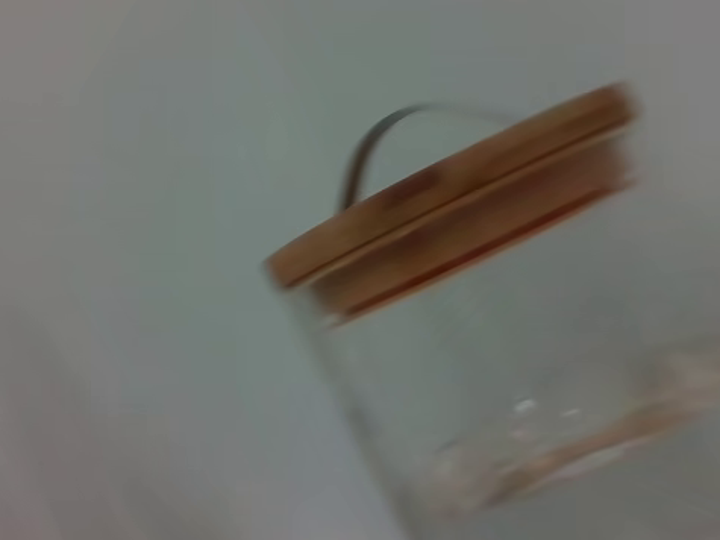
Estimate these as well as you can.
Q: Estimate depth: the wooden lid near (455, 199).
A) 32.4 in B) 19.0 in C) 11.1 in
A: C
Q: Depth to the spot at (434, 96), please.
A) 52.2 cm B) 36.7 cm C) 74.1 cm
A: B
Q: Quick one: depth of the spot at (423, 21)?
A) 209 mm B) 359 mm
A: B
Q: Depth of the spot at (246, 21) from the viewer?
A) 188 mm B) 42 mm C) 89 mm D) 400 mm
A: D
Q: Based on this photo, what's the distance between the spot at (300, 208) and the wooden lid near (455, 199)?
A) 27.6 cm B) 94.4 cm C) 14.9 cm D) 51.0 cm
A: C
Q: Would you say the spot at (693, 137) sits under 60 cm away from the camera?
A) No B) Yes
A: B
